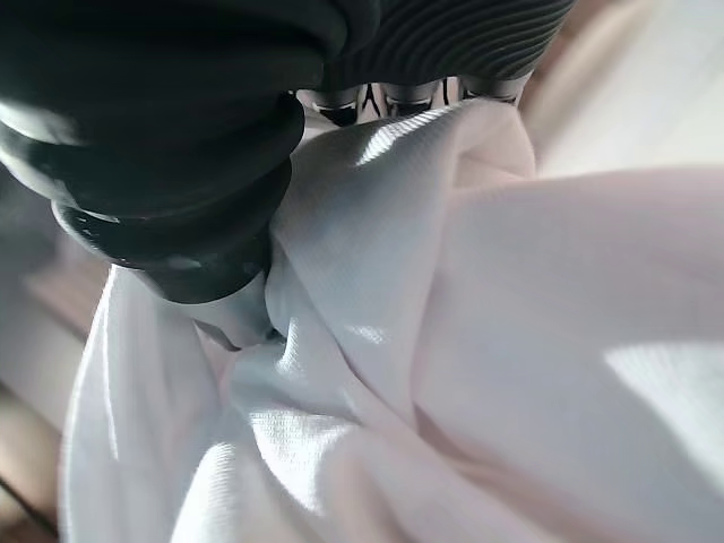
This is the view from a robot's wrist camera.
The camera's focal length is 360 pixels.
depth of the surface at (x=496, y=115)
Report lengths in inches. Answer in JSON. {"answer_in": 3.2}
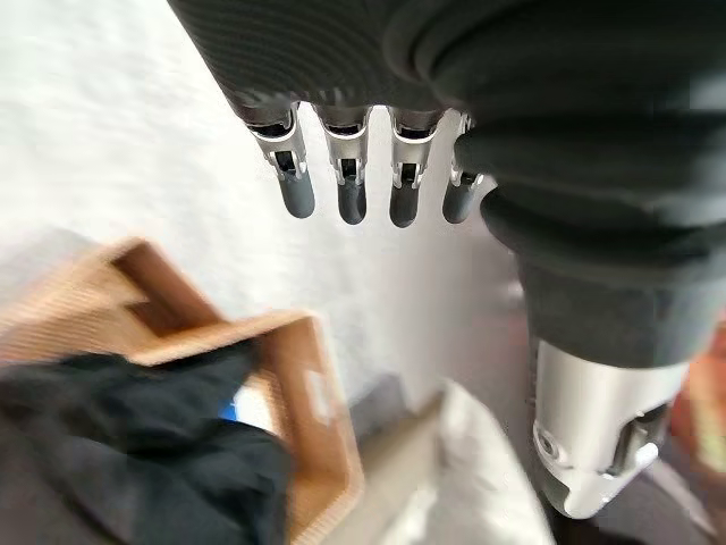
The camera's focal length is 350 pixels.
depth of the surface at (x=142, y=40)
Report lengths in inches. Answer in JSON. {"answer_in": 24.3}
